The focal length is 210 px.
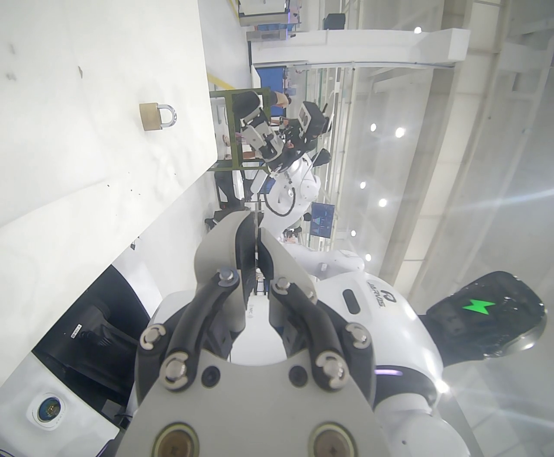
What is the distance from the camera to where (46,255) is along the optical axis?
0.667 feet

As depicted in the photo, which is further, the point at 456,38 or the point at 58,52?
the point at 456,38

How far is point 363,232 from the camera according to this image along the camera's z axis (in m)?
5.64

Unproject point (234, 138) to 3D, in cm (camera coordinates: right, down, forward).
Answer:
(-25.3, -84.4, 188.2)

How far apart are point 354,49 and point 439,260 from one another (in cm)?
446.8

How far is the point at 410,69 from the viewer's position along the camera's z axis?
383.8 cm

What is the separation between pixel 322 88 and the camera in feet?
16.25

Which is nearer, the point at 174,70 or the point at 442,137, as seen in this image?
the point at 174,70

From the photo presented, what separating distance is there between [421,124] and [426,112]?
22.5 centimetres

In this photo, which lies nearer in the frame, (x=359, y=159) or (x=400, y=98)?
(x=400, y=98)

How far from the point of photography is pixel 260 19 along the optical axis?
4054 mm

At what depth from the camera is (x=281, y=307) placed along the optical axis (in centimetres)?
8.6

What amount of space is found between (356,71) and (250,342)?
6.23 m

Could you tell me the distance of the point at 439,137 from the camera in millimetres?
3365

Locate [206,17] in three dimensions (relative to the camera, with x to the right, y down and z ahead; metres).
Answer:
(-0.679, -2.632, 2.366)

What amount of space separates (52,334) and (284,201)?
2.325ft

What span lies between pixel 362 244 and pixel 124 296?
236.71 inches

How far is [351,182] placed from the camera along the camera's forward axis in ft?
18.78

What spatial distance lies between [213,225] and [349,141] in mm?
4705

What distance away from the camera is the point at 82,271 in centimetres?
24.9

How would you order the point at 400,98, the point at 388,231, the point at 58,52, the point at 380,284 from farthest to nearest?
the point at 388,231
the point at 400,98
the point at 380,284
the point at 58,52

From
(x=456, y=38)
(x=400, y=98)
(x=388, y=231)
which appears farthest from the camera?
(x=388, y=231)

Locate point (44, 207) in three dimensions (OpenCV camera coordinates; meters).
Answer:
(-0.226, -0.024, 0.201)
